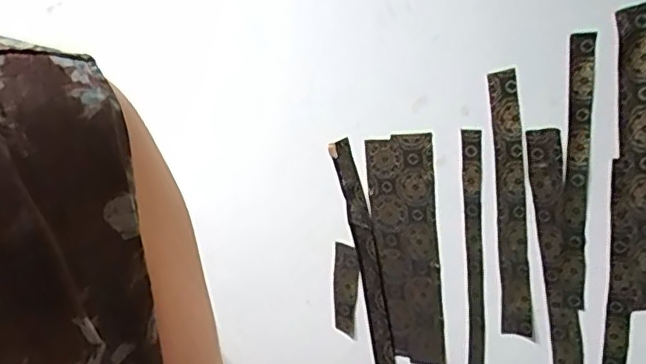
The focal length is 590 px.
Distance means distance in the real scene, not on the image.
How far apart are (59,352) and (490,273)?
823 millimetres

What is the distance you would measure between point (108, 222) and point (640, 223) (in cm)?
76.7

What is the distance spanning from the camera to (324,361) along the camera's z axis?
1109 millimetres

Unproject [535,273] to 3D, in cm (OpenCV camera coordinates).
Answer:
(32.5, 14.0, 90.3)

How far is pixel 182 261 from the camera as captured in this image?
1.065 ft

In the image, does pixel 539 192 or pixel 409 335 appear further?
pixel 409 335

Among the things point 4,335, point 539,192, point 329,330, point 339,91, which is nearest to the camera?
point 4,335

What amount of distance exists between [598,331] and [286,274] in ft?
1.77

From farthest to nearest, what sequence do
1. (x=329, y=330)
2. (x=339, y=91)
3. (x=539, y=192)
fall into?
1. (x=329, y=330)
2. (x=339, y=91)
3. (x=539, y=192)

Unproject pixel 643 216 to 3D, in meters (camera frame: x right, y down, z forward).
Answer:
(0.435, 0.047, 0.799)

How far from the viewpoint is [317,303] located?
3.608 feet

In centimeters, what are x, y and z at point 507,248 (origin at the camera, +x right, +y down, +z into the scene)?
(28.6, 10.3, 91.5)

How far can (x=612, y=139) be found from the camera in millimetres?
819

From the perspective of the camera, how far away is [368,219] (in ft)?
3.32

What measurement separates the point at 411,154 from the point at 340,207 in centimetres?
16.2

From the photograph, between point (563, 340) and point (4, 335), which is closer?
point (4, 335)

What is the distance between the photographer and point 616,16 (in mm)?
859

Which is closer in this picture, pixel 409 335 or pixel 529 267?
pixel 529 267

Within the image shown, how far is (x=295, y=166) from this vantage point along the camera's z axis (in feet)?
3.51

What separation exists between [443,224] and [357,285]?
0.20 m

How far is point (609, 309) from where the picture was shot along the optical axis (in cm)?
85.9

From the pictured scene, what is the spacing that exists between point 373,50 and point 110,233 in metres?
0.77

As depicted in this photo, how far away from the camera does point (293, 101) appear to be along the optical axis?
3.429ft
